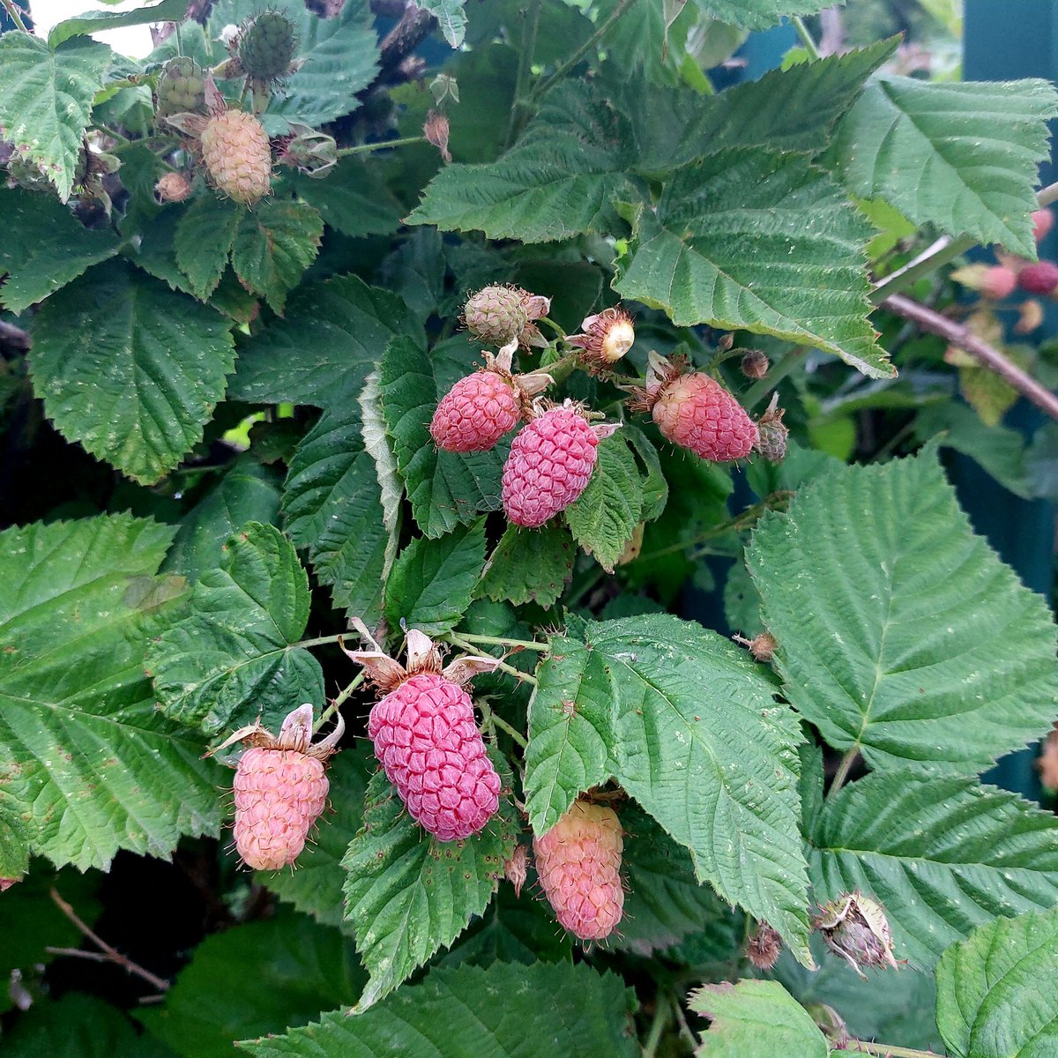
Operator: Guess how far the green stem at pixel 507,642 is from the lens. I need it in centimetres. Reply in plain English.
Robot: I'd say 25.0 centimeters.
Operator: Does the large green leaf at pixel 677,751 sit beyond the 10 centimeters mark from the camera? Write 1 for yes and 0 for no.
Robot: 1
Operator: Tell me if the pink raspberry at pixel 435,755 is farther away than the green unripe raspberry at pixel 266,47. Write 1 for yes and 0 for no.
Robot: 0
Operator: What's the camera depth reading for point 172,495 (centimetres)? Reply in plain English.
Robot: Somewhere near 31.4 centimeters.
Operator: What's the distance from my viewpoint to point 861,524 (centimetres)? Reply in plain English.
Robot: I'd estimate 30.4 centimeters.
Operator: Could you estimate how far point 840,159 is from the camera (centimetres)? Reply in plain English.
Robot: Point 840,159 sits about 28.7 centimeters away.
